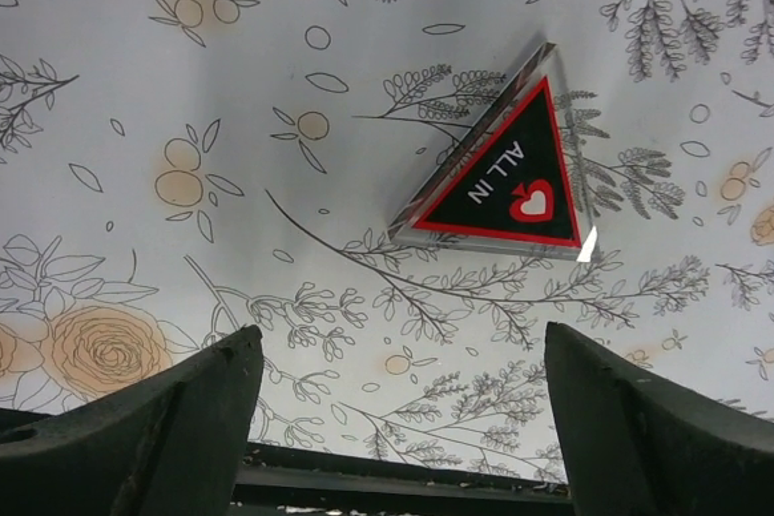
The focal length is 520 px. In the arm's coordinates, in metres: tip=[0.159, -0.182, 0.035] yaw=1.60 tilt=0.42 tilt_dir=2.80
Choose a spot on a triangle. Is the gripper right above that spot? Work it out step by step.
Triangle: at (511, 193)
Where the gripper would land: (387, 293)
Offset right in the picture ≈ 0.037 m
Offset up in the picture ≈ 0.036 m
Picture right, in the arm's axes = (cos(yaw), sin(yaw)) = (cos(1.60), sin(1.60)) = (-0.029, 1.000)
Picture up, in the arm's axes = (-sin(yaw), cos(yaw)) = (-1.000, -0.029)
Move = offset right * picture right + offset up * picture up = 0.037 * (-0.029, 1.000) + 0.036 * (-1.000, -0.029) = (-0.037, 0.036) m
Target = tip + move = (0.159, -0.182) + (-0.037, 0.036) = (0.122, -0.146) m
Length of the move = sqrt((-0.037)^2 + 0.036^2) = 0.052 m
Lined up (within 0.02 m)? 0.052 >= 0.02, so no
